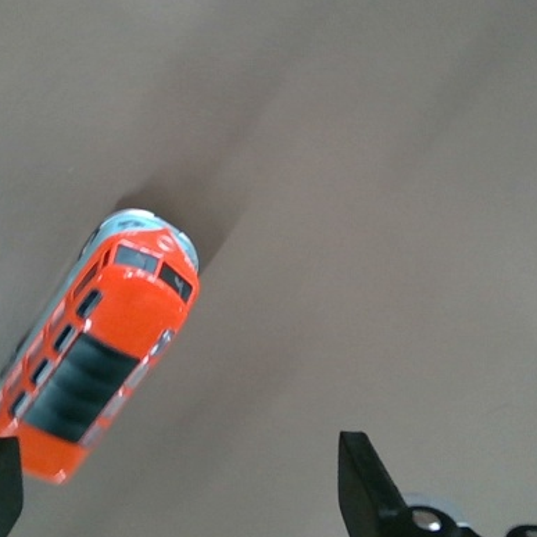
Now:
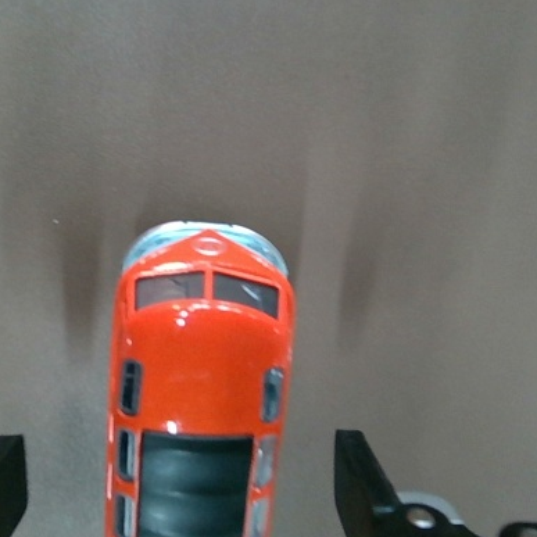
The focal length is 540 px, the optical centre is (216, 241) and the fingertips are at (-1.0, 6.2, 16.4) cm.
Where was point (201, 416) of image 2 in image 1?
[119, 337]
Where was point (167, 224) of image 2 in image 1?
[137, 209]
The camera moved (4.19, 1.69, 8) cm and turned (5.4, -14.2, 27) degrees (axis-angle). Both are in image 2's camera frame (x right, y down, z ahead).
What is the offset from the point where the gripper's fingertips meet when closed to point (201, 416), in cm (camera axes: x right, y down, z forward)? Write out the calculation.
Match in image 1: (119, 337)
Lens distortion: small
Without the rotation = (119, 337) rotated by (-5.4, 14.2, -27) degrees = (316, 392)
Parallax in x = 316 - 201 = 115 px
Pixels from centre = 316 - 216 = 100 px
Depth = (focal length * move right - pixels from centre * move ahead) / parallax = (540 * 4.19 - 100 * 8) / 115 = (2262.6 - 800) / 115 = 1462.6 / 115 = 12.7 cm
Right of the camera = (x - centre x) * depth / focal length = (201 - 216) * 12.7 / 540 = -0.4 cm
Down from the camera = (y - centre y) * depth / focal length = (416 - 241) * 12.7 / 540 = 4.1 cm
From the fingertips = (right, down, depth) - fingertips = (-0.4, 4.1, 12.7) - (-1.0, 6.2, 16.4) = (0.6, -2.1, -3.7) cm
If I closed now, would that point be between the fingertips? no
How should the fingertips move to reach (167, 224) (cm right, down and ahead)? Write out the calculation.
Match in image 1: (137, 209)
Lens distortion: small
Without the rotation = (137, 209) rotated by (-5.4, 14.2, -27) degrees = (273, 266)
Parallax in x = 273 - 167 = 106 px
Pixels from centre = 273 - 216 = 57 px
Depth = (focal length * move right - pixels from centre * move ahead) / parallax = (540 * 4.19 - 57 * 8) / 106 = (2262.6 - 456) / 106 = 1806.6 / 106 = 17.0 cm
Right of the camera = (x - centre x) * depth / focal length = (167 - 216) * 17.0 / 540 = -1.5 cm
Down from the camera = (y - centre y) * depth / focal length = (224 - 241) * 17.0 / 540 = -0.5 cm
From the fingertips = (right, down, depth) - fingertips = (-1.5, -0.5, 17.0) - (-1.0, 6.2, 16.4) = (-0.5, -6.7, 0.6) cm
If I closed now, would that point be between the fingertips? no
